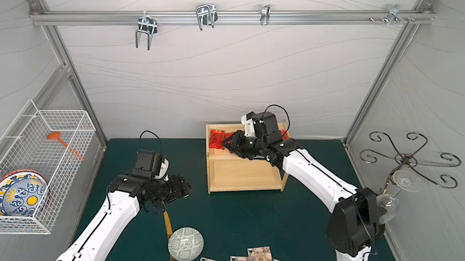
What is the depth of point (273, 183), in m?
1.05
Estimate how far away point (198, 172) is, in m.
0.94
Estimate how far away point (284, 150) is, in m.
0.66
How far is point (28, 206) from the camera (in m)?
0.63
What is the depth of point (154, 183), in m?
0.69
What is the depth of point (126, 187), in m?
0.56
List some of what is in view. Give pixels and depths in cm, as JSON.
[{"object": "blue yellow patterned plate", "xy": [24, 192], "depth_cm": 63.6}, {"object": "green patterned round bowl", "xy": [186, 243], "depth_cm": 90.2}, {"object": "white wire basket", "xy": [29, 178], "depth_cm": 62.4}]
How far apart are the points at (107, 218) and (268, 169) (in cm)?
75.9
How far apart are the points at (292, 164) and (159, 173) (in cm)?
34.0
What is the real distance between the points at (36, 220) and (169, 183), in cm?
31.7
